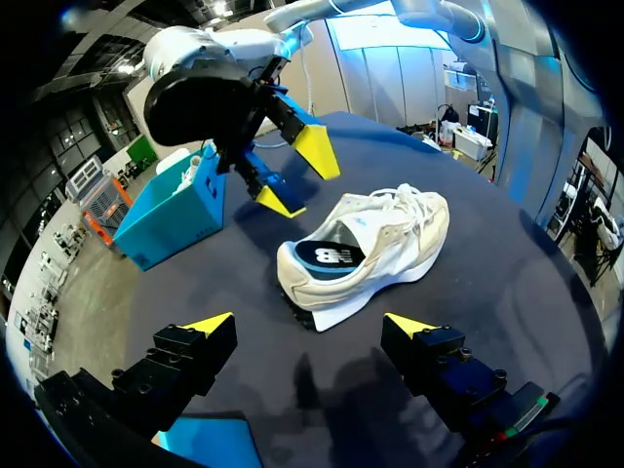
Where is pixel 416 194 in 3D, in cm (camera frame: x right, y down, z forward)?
(14.9, -6.2, 25.7)

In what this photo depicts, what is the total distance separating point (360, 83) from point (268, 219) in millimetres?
2181

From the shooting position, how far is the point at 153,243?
41.6 cm

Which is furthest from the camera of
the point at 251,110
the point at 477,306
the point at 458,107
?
the point at 458,107

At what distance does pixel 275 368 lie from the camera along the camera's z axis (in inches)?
9.13

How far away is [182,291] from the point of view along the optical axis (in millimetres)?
367

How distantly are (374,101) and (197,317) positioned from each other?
98.03 inches

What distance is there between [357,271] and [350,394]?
15.0 cm

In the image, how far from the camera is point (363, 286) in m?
0.220

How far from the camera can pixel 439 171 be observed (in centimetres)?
41.8

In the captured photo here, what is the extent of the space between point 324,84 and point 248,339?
225.9 centimetres

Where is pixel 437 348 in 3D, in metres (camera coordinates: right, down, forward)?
(0.046, 0.040, 0.057)

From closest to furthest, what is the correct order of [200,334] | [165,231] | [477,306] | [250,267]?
1. [200,334]
2. [477,306]
3. [250,267]
4. [165,231]

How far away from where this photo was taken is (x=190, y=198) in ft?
1.274

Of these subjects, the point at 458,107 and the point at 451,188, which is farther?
the point at 458,107

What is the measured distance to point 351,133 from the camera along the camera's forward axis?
69.0 cm

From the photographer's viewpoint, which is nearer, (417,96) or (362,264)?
(362,264)

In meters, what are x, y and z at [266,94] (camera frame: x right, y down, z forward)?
(-0.035, -0.118, 0.135)

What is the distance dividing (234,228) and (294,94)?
1939 millimetres

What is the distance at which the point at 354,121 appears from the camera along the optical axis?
78.7 centimetres

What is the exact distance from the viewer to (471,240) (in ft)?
0.903

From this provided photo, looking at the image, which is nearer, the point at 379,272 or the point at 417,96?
the point at 379,272

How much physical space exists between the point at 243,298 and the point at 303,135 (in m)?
0.278
